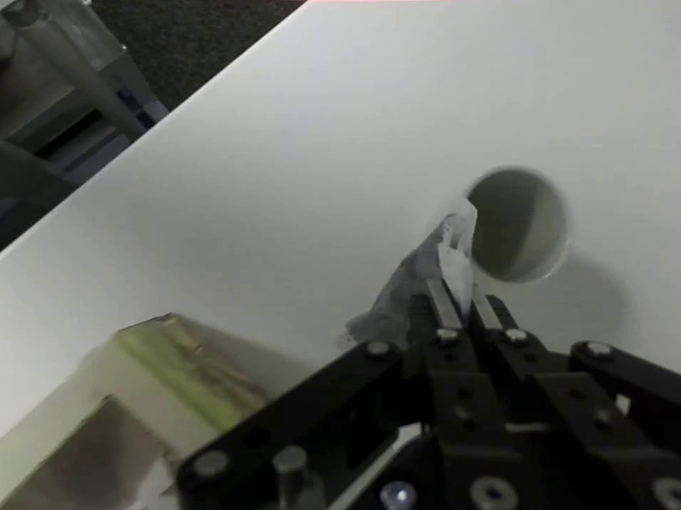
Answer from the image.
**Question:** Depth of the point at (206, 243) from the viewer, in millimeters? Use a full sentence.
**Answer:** The point at (206, 243) sits 358 millimeters from the camera.

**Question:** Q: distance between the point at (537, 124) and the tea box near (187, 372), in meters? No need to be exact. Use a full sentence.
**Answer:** The Euclidean distance from the point at (537, 124) to the tea box near (187, 372) measures 0.31 meters.

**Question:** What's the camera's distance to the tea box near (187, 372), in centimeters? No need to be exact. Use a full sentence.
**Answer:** In camera coordinates, the tea box near (187, 372) has a depth of 25 centimeters.

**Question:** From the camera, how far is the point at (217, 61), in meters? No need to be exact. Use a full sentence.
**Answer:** In camera coordinates, the point at (217, 61) has a depth of 1.39 meters.

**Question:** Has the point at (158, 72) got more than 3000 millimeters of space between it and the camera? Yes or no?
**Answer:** no

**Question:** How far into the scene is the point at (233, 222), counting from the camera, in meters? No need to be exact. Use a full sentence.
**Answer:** The estimated depth of the point at (233, 222) from the camera is 0.36 meters.

